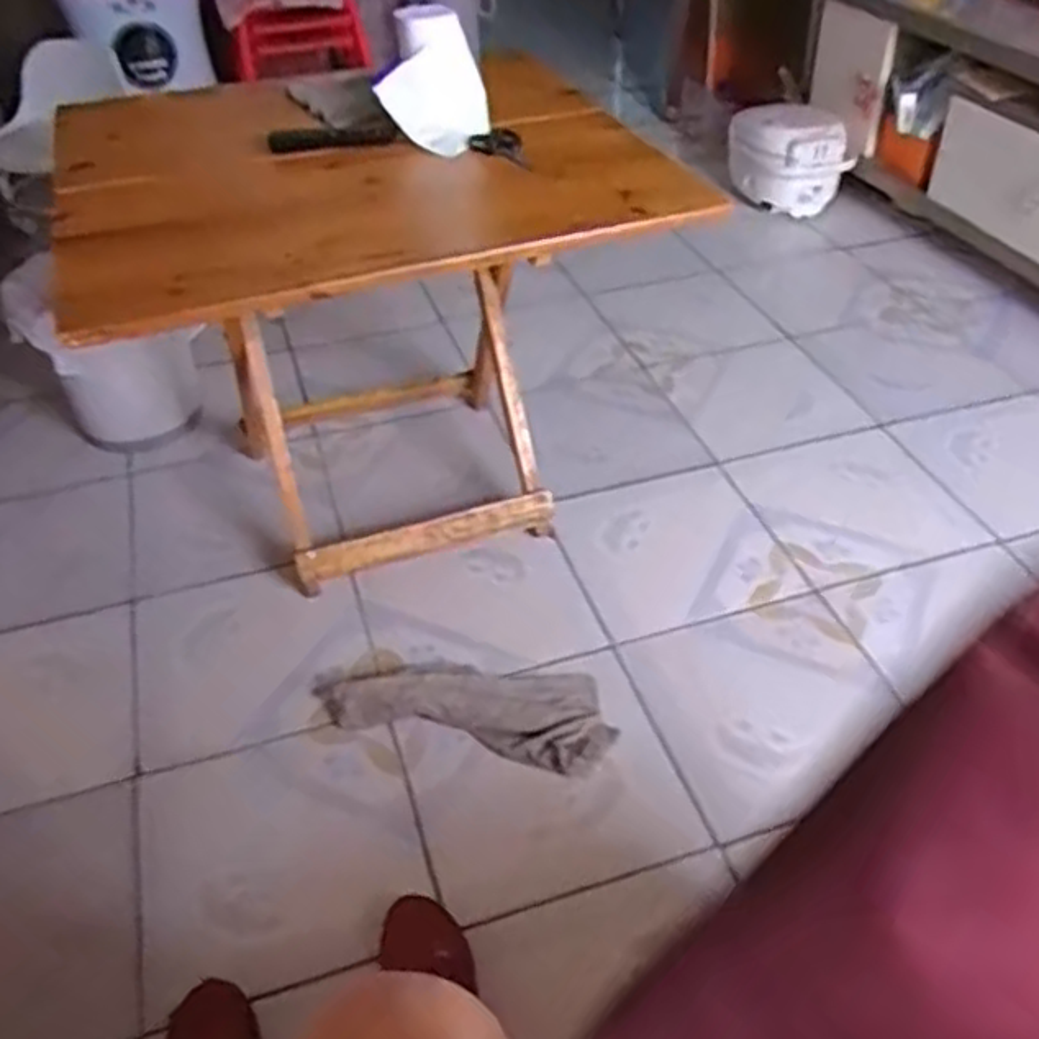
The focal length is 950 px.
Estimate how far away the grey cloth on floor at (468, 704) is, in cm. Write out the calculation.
Endpoints: (322, 706), (617, 729)
True span ≈ 35.0 cm
Span in pixels = sqrt((617 - 322)^2 + (729 - 706)^2) = 296 px
Depth = focal length * true span / span in pixels = 950 * 35.0 / 296 = 112.3 cm
